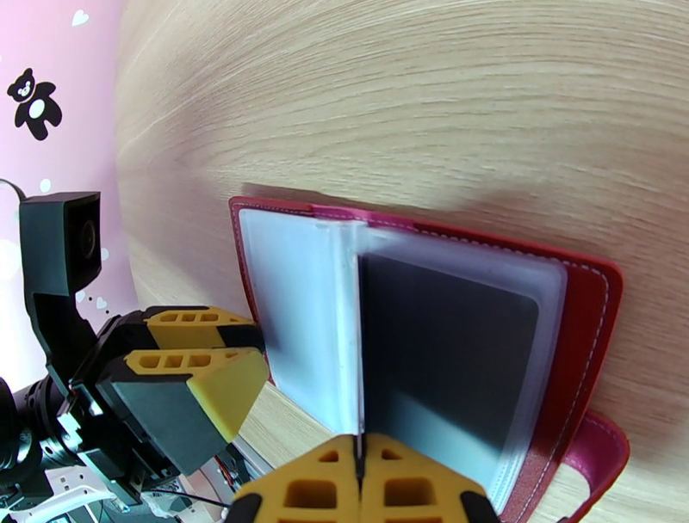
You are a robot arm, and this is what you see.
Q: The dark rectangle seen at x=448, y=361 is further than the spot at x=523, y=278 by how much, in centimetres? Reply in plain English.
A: The depth of the dark rectangle seen at x=448, y=361 minus the depth of the spot at x=523, y=278 comes out to 2.1 cm.
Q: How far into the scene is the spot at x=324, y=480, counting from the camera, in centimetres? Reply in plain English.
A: In this image, the depth of the spot at x=324, y=480 is roughly 6.8 cm.
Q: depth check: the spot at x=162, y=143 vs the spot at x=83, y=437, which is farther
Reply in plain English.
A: When the spot at x=162, y=143 and the spot at x=83, y=437 are compared by camera distance, the farther is the spot at x=162, y=143.
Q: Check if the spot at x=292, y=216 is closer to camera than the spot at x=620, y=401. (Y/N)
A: N
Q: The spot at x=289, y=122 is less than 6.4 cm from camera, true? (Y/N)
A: N
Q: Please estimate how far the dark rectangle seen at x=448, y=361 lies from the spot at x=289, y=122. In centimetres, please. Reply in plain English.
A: From the dark rectangle seen at x=448, y=361 to the spot at x=289, y=122 it is 10.2 cm.
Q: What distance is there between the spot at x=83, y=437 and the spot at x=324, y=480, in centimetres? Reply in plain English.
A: The actual distance between the spot at x=83, y=437 and the spot at x=324, y=480 is close to 12.4 cm.
